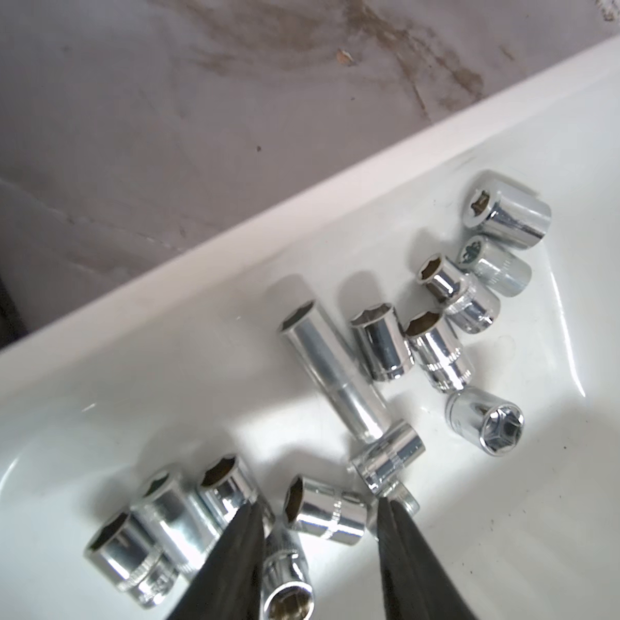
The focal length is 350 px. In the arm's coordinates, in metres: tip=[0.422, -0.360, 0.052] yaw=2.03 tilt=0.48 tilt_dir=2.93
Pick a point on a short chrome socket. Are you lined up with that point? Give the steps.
Short chrome socket: pixel (123, 549)
Going straight down, the gripper lands at: (299, 471)
Gap right in the image ≈ -0.053 m
Gap up in the image ≈ -0.013 m
Image right, in the arm's axes = (cos(yaw), sin(yaw)) = (cos(2.03), sin(2.03)) = (-0.443, 0.896)
Image up, in the arm's axes = (-sin(yaw), cos(yaw)) = (-0.896, -0.443)
Move = gap right × image right + gap up × image up = -0.053 × (-0.443, 0.896) + (-0.013) × (-0.896, -0.443) = (0.035, -0.042) m
Goal = tip + move = (0.422, -0.360) + (0.035, -0.042) = (0.457, -0.402) m
Length of the move = √(0.035² + (-0.042)²) = 0.055 m
Lined up (within 0.02 m)? 0.055 ≥ 0.02, so no
